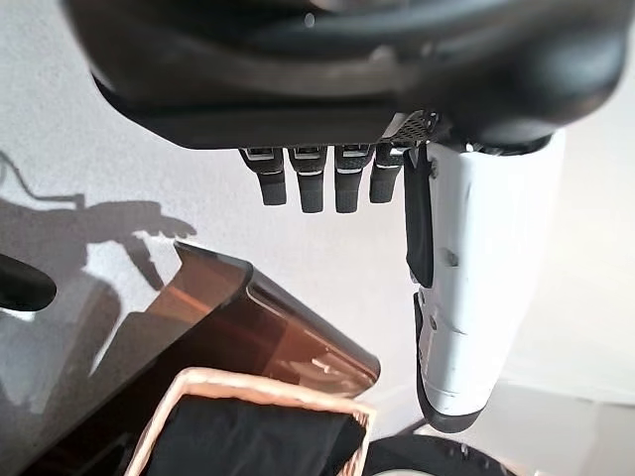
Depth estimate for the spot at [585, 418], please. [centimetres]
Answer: 105.9 cm
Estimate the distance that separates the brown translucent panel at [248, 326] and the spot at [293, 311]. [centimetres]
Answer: 5.0 cm
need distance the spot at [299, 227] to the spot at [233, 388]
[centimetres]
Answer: 55.3 cm
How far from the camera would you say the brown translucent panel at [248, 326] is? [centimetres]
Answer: 33.5 cm
